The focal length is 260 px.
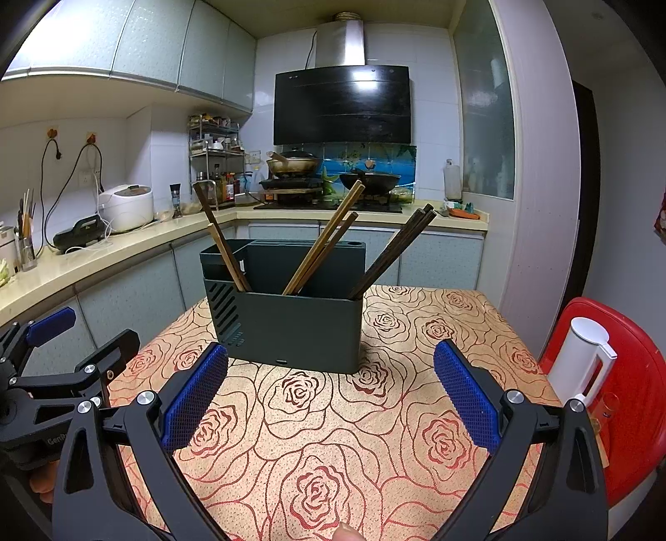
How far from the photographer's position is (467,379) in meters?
0.073

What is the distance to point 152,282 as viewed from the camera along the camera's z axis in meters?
0.727

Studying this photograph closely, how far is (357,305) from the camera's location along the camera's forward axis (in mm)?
289

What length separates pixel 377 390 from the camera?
0.296 meters

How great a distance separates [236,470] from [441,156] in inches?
66.86

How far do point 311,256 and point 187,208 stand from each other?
1.248m

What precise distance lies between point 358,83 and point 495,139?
2.869 ft

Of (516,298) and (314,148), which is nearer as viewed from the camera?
(516,298)

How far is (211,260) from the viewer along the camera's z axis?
0.986ft

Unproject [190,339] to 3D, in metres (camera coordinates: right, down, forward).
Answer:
(-0.242, 0.115, 0.385)

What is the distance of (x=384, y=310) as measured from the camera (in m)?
0.494

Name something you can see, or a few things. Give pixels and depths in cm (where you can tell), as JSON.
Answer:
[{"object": "dark green utensil holder", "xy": [291, 325], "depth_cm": 31.0}, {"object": "rose-patterned table", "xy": [316, 458], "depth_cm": 20.5}, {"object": "red stool", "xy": [633, 400]}, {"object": "white kettle", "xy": [583, 362]}]

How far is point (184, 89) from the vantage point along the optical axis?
0.869 m

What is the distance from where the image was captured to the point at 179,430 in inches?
2.25

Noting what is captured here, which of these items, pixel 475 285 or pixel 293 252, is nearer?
pixel 293 252

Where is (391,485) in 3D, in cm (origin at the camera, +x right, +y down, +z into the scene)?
(5.6, 19.6, 17.1)

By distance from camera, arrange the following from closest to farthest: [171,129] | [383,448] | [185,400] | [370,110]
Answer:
[185,400] < [383,448] < [171,129] < [370,110]

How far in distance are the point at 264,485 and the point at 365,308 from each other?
0.374 m
